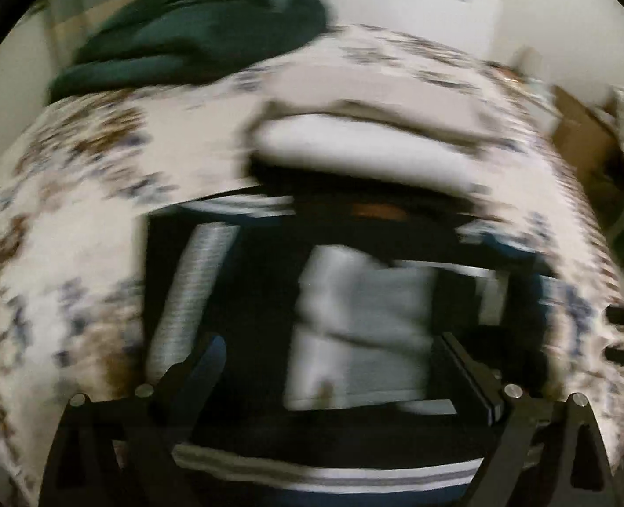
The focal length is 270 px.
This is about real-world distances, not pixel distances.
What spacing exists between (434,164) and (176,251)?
30.0 cm

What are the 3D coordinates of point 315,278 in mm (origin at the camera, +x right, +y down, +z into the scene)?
(3, 23, 248)

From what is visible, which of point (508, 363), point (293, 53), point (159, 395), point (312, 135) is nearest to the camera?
point (159, 395)

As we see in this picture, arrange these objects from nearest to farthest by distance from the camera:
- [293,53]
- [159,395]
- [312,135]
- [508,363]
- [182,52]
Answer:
[159,395] < [508,363] < [312,135] < [182,52] < [293,53]

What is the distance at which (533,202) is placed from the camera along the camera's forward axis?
0.326 m

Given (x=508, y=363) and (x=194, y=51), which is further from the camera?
(x=194, y=51)

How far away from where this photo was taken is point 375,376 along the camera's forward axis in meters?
0.203

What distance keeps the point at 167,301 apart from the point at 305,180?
20.3cm

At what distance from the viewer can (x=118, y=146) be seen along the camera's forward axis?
0.375 metres

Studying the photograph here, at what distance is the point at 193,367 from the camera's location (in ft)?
0.271

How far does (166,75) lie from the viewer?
0.410m

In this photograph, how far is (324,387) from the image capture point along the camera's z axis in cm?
19.7

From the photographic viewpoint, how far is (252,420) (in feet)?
0.584

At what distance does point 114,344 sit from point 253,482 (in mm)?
194

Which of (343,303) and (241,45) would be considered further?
(241,45)

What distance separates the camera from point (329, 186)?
0.308 metres

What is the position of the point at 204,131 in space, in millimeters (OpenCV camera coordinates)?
(-180, -202, 389)

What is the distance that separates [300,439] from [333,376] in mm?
59

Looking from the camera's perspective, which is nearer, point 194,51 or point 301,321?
point 301,321

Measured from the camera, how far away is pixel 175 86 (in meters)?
0.476

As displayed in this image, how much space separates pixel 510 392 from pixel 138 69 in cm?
72.3

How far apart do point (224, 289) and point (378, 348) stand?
0.147 m

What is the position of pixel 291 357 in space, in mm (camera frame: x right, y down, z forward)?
(-17, 85, 210)
